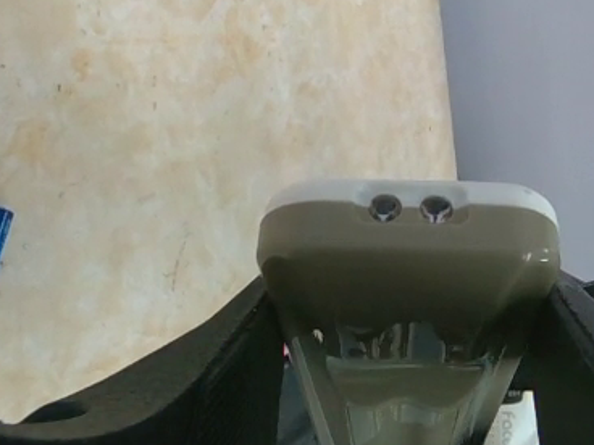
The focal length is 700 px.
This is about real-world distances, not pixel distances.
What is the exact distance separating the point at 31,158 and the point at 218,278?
0.143 m

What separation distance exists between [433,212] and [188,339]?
4.2cm

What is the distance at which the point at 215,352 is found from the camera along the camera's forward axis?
0.323 feet

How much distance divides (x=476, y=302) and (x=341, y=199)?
3.0 cm

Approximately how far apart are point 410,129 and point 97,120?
39.1 centimetres

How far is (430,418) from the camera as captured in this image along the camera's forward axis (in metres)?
0.157

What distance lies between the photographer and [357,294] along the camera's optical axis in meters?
0.118

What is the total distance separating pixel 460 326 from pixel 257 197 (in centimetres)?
34.8

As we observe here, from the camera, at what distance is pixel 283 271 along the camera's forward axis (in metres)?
0.117

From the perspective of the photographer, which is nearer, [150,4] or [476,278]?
[476,278]

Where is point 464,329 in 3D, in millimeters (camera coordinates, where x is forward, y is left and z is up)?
(124, -30, -19)

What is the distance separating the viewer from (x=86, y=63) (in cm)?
34.9

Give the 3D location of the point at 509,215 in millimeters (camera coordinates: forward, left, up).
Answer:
(107, -34, 1)

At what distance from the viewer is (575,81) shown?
0.753 meters

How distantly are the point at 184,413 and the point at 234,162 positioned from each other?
371 millimetres

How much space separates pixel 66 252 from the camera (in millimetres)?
341

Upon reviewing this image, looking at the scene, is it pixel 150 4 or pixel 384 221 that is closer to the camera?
pixel 384 221

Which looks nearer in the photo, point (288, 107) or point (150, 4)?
point (150, 4)

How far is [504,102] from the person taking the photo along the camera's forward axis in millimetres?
802

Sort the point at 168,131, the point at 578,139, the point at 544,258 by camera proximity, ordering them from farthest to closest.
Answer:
the point at 578,139, the point at 168,131, the point at 544,258

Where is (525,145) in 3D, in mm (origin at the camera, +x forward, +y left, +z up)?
(804, -274, 92)

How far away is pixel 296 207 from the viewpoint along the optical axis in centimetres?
11.3

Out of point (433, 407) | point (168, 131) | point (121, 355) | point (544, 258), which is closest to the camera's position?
point (544, 258)
